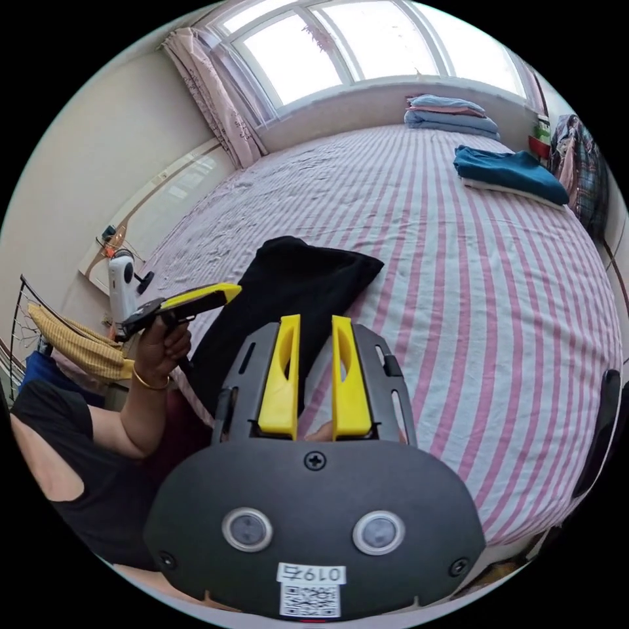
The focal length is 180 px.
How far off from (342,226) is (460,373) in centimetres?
46.8

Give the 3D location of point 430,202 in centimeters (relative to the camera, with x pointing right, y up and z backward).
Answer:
(33.6, 33.7, -40.3)

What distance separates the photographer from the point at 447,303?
0.27 meters

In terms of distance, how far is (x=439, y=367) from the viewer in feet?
0.77

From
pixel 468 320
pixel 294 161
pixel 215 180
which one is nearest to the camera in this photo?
pixel 468 320

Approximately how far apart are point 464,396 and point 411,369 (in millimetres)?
91

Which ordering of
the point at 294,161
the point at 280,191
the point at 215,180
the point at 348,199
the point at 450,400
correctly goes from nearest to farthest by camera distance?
the point at 450,400 < the point at 348,199 < the point at 280,191 < the point at 294,161 < the point at 215,180

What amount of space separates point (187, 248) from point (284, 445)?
1.51 m

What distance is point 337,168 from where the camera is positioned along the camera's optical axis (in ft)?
2.52

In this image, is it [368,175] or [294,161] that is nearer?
[368,175]

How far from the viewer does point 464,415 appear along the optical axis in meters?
0.18

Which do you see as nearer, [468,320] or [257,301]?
[468,320]

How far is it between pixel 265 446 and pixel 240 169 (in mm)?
3238

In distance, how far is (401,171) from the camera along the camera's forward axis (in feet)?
1.81

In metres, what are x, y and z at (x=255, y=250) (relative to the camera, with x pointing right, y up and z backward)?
(-0.208, 0.247, -0.606)

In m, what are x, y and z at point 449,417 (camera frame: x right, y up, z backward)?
(0.187, -0.133, -0.190)

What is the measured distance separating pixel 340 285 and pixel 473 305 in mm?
242

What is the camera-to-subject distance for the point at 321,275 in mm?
385

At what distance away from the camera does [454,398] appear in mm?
201

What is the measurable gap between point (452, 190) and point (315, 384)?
27.27 inches

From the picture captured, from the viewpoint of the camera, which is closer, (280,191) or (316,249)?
(316,249)

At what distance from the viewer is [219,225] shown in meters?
1.03

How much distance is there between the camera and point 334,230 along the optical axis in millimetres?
494
